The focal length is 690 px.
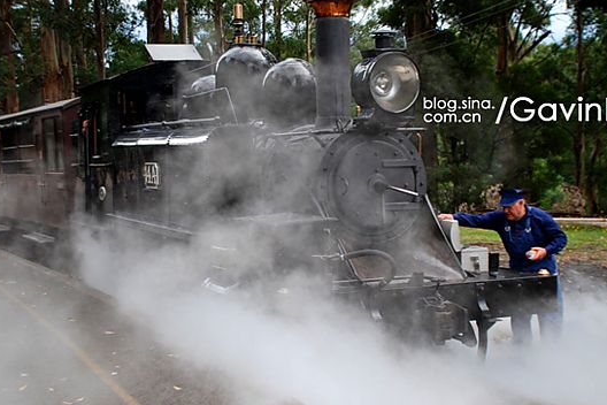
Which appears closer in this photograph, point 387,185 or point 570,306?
point 387,185

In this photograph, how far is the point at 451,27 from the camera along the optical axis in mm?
21009

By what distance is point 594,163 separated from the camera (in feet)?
89.2

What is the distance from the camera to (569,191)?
76.3 ft

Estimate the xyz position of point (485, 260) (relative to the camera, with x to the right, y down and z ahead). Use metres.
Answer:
(1.55, 0.49, 5.87)

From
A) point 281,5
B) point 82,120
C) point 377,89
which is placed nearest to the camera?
point 377,89

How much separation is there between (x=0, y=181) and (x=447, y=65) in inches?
494

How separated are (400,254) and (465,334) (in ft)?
3.32

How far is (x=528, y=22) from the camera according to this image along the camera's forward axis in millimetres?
24753

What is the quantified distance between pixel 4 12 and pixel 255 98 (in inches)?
995

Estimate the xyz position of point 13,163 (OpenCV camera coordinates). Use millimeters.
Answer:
(-5782, -767, 13592)

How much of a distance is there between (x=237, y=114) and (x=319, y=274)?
2.36 metres

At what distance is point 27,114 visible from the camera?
12551 millimetres

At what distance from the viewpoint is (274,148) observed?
615 centimetres

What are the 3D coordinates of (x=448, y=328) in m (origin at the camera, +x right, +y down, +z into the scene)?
(1.08, 0.93, 5.10)

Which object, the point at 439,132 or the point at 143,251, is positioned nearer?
the point at 143,251

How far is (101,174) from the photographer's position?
30.3ft

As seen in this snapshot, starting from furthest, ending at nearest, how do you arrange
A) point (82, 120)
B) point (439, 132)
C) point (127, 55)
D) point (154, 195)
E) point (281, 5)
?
point (281, 5), point (127, 55), point (439, 132), point (82, 120), point (154, 195)

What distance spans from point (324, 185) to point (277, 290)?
93cm

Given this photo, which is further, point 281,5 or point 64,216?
point 281,5

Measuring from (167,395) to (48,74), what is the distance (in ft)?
60.1

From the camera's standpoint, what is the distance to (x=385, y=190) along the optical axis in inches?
228

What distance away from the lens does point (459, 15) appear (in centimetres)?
2102
